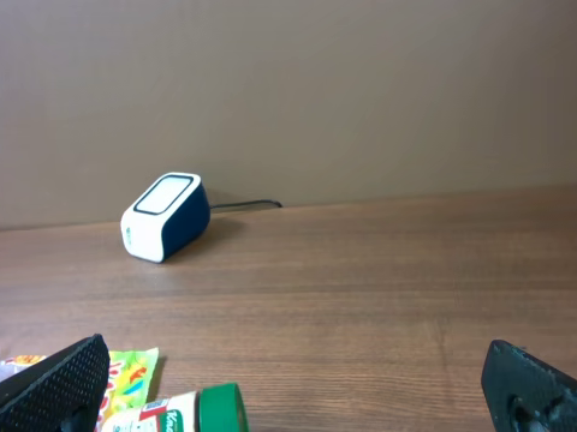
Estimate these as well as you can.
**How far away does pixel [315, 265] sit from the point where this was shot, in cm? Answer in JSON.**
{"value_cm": 47.4}

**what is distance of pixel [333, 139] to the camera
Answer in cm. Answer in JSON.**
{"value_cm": 58.2}

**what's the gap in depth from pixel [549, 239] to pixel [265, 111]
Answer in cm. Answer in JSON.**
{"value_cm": 13.0}

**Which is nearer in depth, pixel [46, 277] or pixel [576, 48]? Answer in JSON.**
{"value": "pixel [576, 48]"}

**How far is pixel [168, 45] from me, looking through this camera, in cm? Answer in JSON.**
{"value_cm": 55.2}

